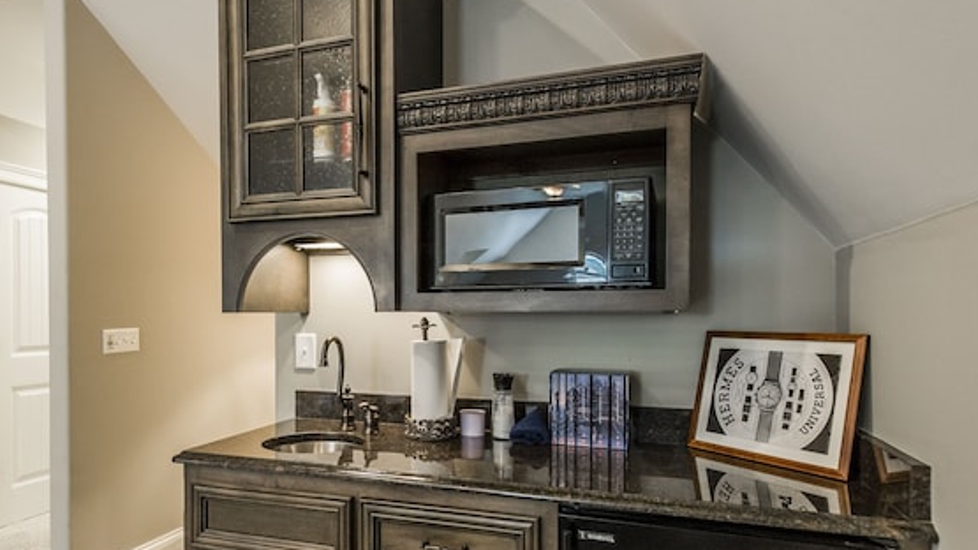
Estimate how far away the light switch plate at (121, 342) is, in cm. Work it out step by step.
Opposite edges: (102, 341), (140, 341)
Real span ~ 17.7 cm
Apparent span = 140 - 102 = 38 px
Focal length ~ 640 px
Depth = focal length * real span / apparent span = 640 * 17.7 / 38 = 298.1 cm
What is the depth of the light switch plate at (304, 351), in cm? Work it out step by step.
Opposite edges: (306, 332), (306, 370)
Real span ~ 14.5 cm
Apparent span = 370 - 332 = 38 px
Depth = focal length * real span / apparent span = 640 * 14.5 / 38 = 244.2 cm
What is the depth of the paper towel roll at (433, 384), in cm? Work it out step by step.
Opposite edges: (435, 338), (433, 420)
Real span ~ 25.4 cm
Apparent span = sqrt((435 - 433)**2 + (420 - 338)**2) = 82 px
Depth = focal length * real span / apparent span = 640 * 25.4 / 82 = 198.2 cm
